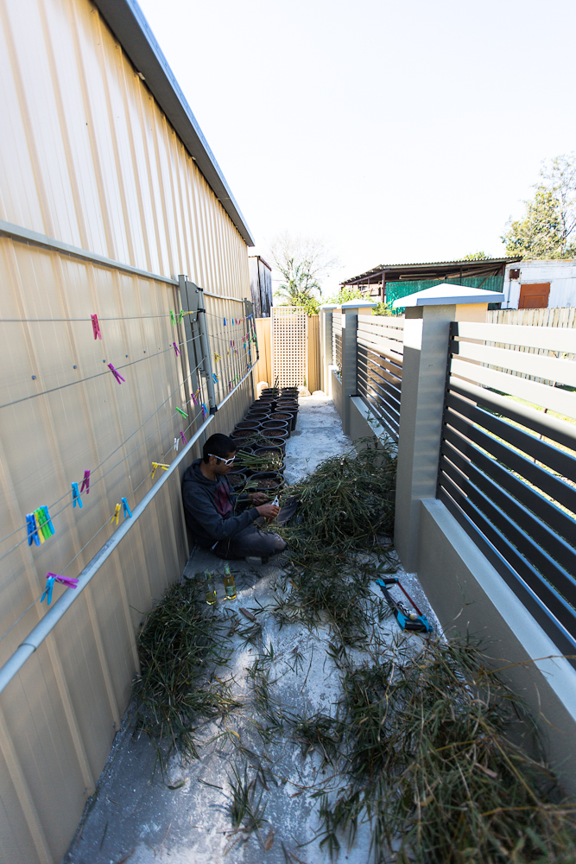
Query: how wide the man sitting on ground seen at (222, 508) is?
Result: 55 centimeters
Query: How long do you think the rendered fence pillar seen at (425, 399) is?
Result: 164 centimeters
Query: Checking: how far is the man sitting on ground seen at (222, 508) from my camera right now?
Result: 328 centimeters
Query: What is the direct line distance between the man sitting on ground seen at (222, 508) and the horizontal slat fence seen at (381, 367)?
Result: 209 centimeters
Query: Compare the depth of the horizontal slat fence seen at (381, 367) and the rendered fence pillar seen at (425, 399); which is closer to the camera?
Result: the rendered fence pillar
